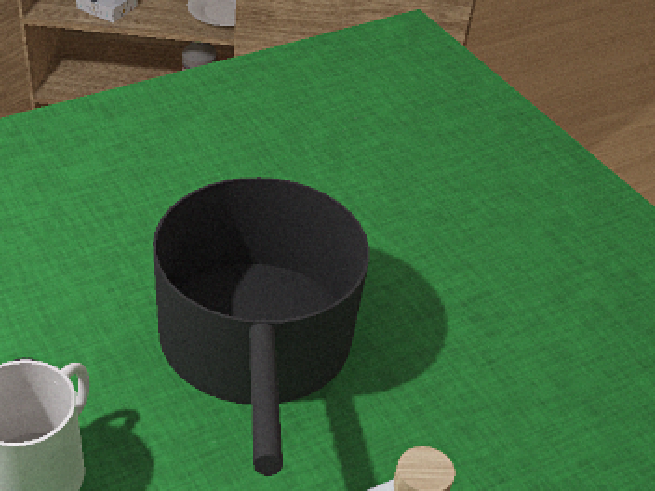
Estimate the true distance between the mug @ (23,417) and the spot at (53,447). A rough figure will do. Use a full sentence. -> The distance from the mug @ (23,417) to the spot at (53,447) is 4 in.
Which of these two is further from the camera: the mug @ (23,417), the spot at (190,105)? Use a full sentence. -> Between the mug @ (23,417) and the spot at (190,105), the more distant from the lens is the spot at (190,105).
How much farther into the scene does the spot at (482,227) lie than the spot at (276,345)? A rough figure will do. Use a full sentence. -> The front-to-back separation from the spot at (276,345) back to the spot at (482,227) is 11 in.
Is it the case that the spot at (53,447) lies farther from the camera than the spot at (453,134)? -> no
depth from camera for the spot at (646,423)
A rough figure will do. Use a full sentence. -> The camera is separated from the spot at (646,423) by 40 in.
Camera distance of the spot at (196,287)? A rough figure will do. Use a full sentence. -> The spot at (196,287) has a depth from the camera of 42 in.
